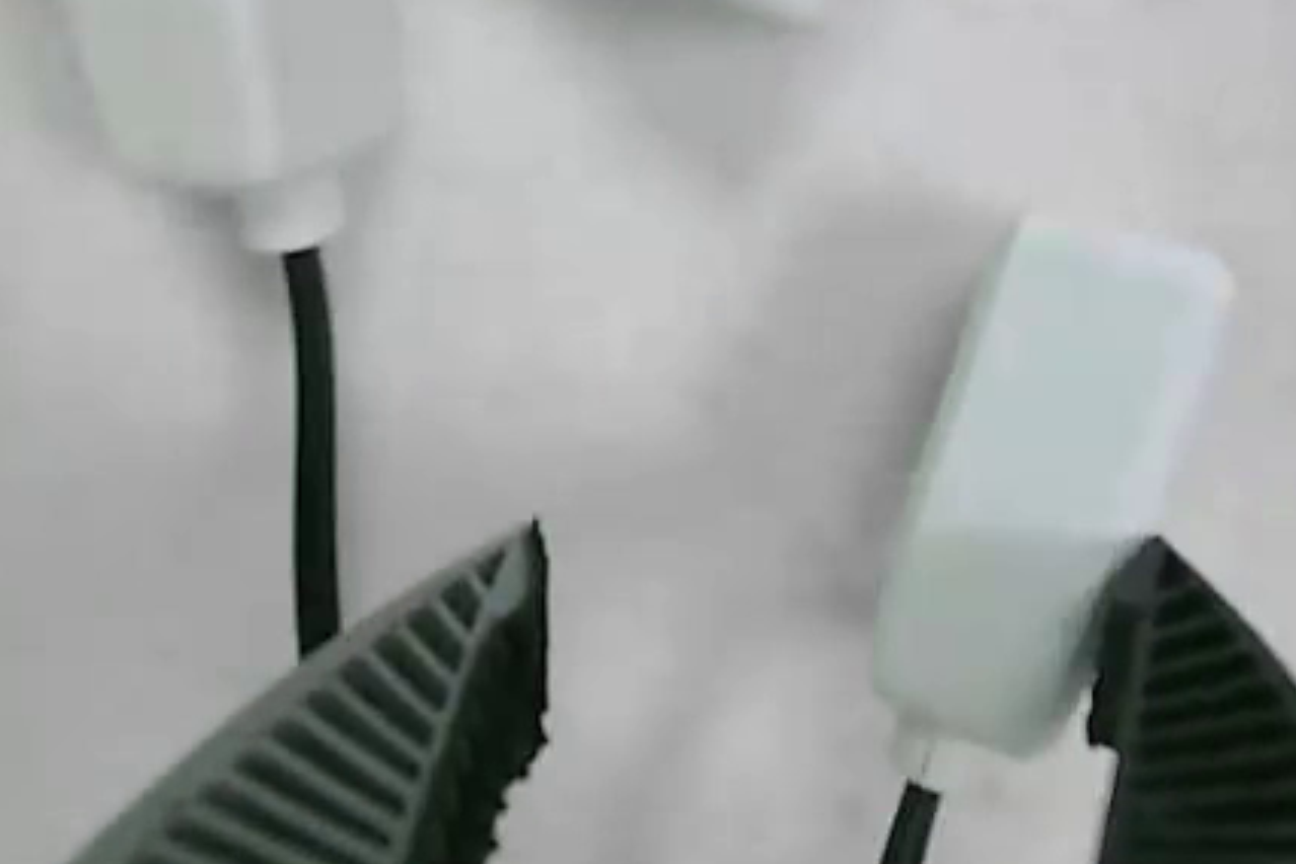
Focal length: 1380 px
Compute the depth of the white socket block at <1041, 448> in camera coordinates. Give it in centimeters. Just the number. 12.6
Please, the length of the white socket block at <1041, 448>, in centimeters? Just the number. 5.7
